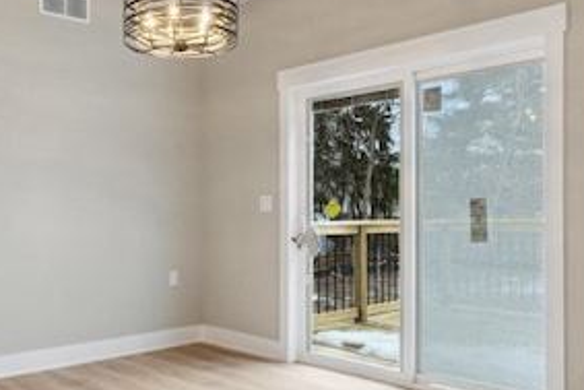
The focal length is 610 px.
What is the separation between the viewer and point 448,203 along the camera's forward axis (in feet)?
13.3

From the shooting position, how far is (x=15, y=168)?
4307mm

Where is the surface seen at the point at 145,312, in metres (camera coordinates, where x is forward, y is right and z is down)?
(5.10, -1.27, 1.02)

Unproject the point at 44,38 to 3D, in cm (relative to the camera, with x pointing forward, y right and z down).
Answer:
(450, -191, -120)

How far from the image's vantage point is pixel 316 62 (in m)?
4.70

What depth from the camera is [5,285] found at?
13.9 feet

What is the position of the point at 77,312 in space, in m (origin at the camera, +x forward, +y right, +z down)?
(4.63, -1.71, 0.94)

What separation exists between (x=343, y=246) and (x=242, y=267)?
0.94m

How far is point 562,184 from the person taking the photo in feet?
11.5

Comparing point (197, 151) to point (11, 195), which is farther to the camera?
point (197, 151)

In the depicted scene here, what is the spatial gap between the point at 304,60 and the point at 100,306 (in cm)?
255

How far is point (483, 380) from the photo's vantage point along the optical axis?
3.90 m

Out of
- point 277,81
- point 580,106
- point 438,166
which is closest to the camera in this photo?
point 580,106

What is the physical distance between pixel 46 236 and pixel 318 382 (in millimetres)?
2294

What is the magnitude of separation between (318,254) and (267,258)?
439mm

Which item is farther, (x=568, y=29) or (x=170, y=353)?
(x=170, y=353)

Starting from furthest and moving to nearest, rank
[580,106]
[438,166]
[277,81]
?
[277,81], [438,166], [580,106]

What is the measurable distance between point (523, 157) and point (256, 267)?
226 cm

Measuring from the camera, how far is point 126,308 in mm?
4960

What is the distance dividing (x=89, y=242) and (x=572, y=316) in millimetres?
3382

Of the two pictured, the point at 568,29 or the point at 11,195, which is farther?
the point at 11,195

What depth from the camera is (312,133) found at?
16.2ft

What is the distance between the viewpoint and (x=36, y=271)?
440 cm
